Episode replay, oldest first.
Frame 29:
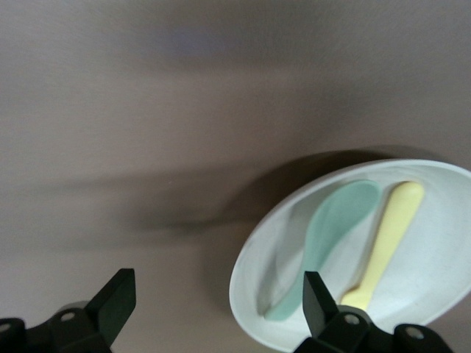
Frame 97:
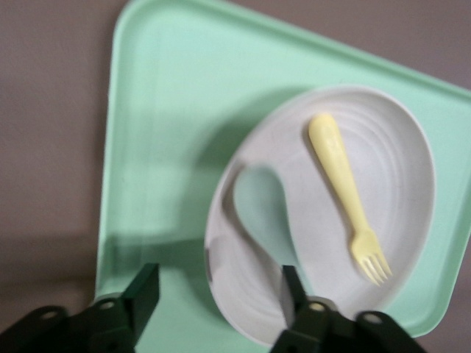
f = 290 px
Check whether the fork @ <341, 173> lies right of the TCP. yes
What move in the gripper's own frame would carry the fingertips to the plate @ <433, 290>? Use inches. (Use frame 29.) Travel 7.2 inches right, 1.7 inches down and 3.2 inches forward.
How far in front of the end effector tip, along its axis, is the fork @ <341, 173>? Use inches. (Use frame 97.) About 2.0 inches.
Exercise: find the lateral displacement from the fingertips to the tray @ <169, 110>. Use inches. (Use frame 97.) It's 1.1 inches left.
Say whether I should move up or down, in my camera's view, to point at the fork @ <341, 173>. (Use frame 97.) Up, as the camera sees it.
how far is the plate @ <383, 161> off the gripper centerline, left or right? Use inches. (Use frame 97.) 5.1 inches right to line up with the plate @ <383, 161>.
